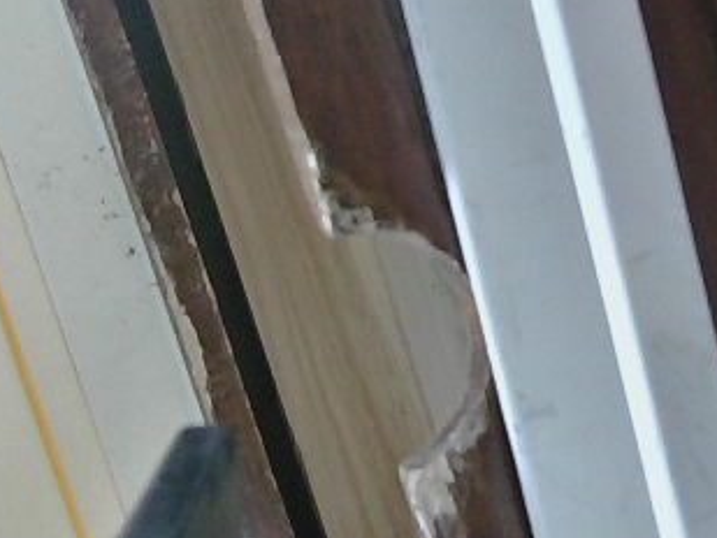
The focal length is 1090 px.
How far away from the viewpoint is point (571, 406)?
174 millimetres

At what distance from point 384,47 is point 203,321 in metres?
0.15

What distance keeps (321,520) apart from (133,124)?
122mm

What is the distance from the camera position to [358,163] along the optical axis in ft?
0.57

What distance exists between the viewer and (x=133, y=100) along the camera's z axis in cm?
30.5

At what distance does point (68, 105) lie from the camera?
12.09 inches

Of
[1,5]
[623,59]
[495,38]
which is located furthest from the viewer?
[1,5]

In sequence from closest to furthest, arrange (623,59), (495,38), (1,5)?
(623,59), (495,38), (1,5)

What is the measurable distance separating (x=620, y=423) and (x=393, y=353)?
0.468ft

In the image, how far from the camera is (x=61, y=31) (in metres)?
0.30

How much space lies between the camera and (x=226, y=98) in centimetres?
30.6

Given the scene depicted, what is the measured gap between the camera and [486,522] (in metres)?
0.18

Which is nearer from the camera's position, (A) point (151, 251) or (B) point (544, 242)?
(B) point (544, 242)

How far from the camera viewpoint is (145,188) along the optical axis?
1.006 ft

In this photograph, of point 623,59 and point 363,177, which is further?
point 363,177

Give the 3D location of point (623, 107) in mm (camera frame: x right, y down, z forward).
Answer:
(37, -22, 147)

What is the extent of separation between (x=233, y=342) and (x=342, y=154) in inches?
5.83

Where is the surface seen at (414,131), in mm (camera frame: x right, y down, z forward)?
(9, -22, 175)

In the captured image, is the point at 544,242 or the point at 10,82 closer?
the point at 544,242

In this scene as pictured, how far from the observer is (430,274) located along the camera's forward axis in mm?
181

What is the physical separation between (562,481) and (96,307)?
0.17m

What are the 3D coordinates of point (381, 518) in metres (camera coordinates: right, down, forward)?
(0.007, 0.070, 0.317)

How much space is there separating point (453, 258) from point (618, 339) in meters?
0.03
